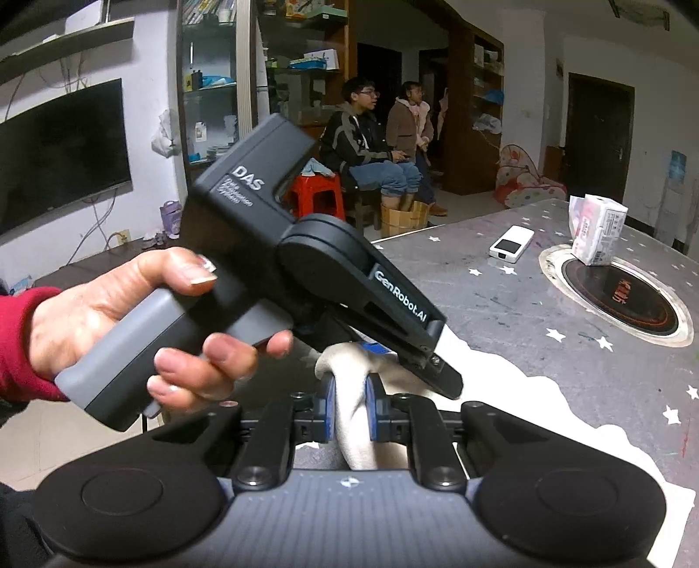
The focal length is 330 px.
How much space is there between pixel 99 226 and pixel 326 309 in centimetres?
203.7

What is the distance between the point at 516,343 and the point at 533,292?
0.128 meters

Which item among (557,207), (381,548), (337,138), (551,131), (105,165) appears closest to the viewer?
(381,548)

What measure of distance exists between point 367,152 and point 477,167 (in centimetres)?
233.8

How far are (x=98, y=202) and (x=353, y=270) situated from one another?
2.037 m

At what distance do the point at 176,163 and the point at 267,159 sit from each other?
5.893ft

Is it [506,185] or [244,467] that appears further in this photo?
[506,185]

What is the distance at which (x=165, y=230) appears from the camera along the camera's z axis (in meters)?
1.655

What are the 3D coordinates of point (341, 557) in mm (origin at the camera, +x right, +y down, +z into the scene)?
(-1, 37, 36)

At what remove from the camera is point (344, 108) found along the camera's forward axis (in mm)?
1834

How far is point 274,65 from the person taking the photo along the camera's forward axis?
176.1cm

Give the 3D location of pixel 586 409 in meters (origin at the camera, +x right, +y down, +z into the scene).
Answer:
(0.201, 0.091, 0.211)

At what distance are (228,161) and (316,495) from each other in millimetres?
139

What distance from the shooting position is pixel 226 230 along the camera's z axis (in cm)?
13.8

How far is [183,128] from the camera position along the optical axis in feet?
4.115

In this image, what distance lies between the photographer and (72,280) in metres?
1.321

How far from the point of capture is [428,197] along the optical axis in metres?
2.265

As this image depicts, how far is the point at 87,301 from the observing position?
0.133 metres

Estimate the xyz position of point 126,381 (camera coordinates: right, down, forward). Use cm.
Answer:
(-10.0, 3.6, 11.8)

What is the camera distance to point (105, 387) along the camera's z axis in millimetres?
111

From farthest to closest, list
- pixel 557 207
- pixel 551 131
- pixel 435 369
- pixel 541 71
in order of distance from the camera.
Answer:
pixel 551 131 → pixel 541 71 → pixel 557 207 → pixel 435 369

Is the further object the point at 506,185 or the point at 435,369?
the point at 506,185

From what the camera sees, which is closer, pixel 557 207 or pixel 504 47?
pixel 557 207
